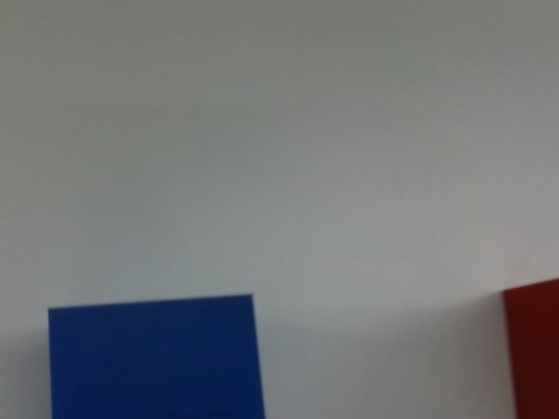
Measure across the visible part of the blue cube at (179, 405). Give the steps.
True size ≈ 4.8 cm
Endpoints: (52, 414), (262, 400)
Apparent size = √((262 - 52)² + (414 - 400)²) = 210 px
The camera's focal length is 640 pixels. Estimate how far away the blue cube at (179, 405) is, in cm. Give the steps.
Depth = focal length × true size / apparent size = 640 × 4.8 / 210 = 14.6 cm
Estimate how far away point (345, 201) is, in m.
0.212
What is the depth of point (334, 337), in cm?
20.8
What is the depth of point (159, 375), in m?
0.149
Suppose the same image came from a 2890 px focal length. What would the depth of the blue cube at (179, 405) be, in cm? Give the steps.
Depth = focal length × true size / apparent size = 2890 × 4.8 / 210 = 66.1 cm
